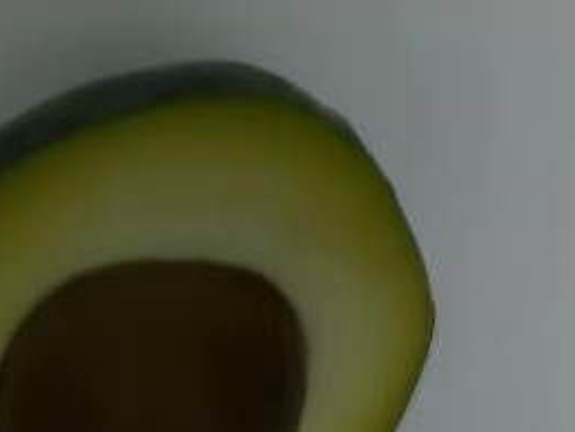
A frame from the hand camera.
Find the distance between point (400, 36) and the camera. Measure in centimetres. I'd estimate 18.0 centimetres.
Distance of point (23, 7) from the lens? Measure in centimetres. About 17.5 centimetres from the camera.
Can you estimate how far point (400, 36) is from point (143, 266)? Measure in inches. That's roughly 2.2 inches.
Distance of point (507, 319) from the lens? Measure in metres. 0.195 metres, roughly.
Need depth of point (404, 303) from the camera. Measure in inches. Looks like 6.2 inches.
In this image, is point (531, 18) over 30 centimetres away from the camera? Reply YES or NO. NO
